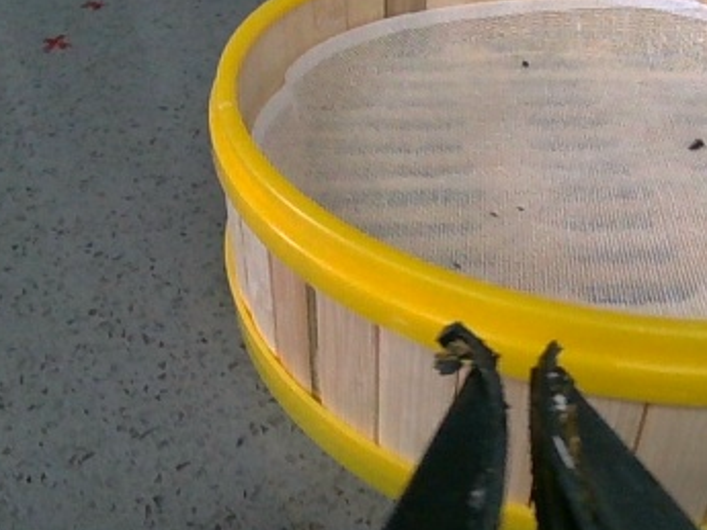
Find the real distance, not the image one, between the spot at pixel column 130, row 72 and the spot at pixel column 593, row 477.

about 0.329 metres

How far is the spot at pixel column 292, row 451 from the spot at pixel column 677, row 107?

about 0.181 metres

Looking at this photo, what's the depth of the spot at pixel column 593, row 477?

about 0.077 metres

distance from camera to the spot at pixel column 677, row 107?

about 0.278 metres

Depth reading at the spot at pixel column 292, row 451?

about 0.200 metres

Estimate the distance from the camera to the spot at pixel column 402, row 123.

about 0.271 metres

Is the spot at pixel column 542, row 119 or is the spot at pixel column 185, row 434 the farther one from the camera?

the spot at pixel column 542, row 119

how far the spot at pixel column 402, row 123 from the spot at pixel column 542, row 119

about 0.048 metres

